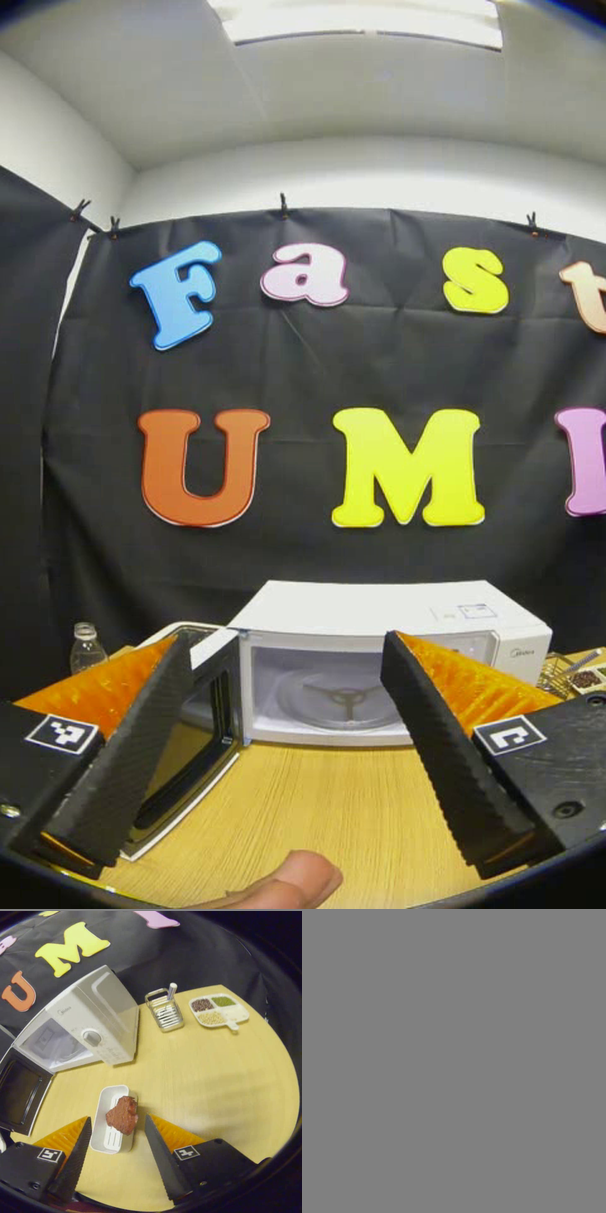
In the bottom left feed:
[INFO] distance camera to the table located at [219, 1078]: 9 inches
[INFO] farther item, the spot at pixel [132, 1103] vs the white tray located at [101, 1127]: the white tray located at [101, 1127]
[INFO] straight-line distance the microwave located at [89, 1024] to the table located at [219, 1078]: 11 inches
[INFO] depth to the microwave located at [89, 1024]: 9 inches
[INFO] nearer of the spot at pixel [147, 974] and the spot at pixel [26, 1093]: the spot at pixel [26, 1093]
